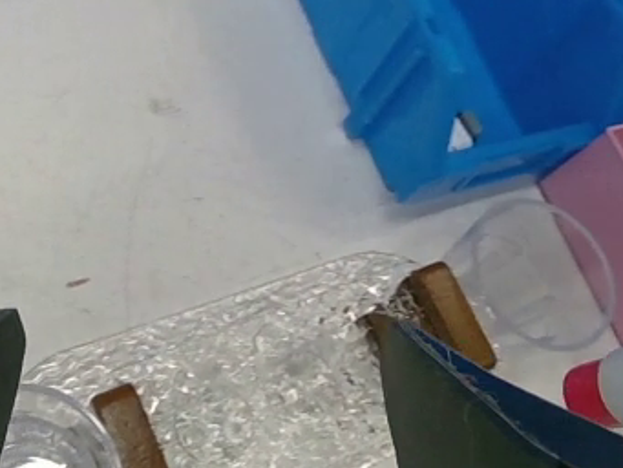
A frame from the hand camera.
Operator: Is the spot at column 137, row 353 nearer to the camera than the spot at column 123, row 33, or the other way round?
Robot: the spot at column 137, row 353
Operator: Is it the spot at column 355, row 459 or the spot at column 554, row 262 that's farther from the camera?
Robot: the spot at column 554, row 262
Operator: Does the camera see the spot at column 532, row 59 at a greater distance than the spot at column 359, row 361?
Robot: yes
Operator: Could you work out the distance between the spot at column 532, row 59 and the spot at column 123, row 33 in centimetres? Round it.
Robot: 28 centimetres
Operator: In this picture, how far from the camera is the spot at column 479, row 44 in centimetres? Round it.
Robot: 56 centimetres
